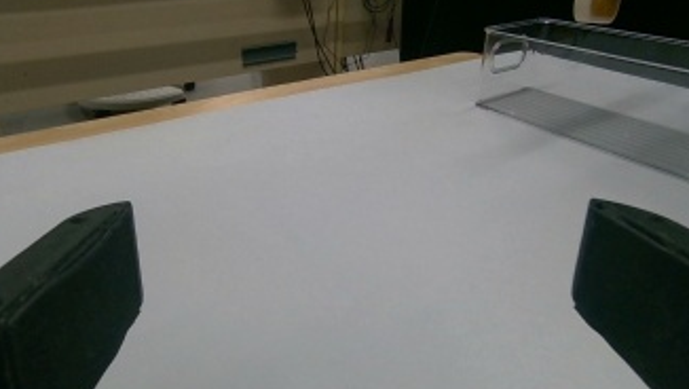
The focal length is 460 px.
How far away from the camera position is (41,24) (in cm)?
114.6

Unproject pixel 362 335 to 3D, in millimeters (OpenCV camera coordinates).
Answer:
(7, 62, 203)

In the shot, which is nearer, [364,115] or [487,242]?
[487,242]

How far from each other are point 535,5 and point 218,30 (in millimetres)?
920

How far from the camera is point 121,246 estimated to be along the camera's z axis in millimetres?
79

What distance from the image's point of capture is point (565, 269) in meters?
0.25

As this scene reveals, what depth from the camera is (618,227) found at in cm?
8.8

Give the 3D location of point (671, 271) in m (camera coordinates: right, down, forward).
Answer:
(0.052, 0.012, 0.077)

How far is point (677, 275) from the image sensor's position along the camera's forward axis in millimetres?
76

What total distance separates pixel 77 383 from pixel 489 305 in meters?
0.19

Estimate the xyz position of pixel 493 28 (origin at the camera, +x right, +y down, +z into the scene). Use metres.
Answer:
(0.136, -0.153, 0.433)

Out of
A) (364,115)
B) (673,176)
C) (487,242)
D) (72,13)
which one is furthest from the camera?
(72,13)

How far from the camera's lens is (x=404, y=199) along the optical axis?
30.4cm

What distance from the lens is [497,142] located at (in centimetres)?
38.9

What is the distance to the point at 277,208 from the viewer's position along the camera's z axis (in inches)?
11.36

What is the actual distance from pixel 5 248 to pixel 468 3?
1345mm

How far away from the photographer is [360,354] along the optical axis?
19.4 centimetres

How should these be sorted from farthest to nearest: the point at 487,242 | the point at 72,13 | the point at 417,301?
the point at 72,13
the point at 487,242
the point at 417,301

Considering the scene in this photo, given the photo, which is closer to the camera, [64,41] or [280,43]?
[64,41]

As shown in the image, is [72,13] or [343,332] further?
[72,13]

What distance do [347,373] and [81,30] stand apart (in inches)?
53.71

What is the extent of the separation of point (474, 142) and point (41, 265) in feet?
1.19

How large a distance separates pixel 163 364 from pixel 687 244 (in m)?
0.18
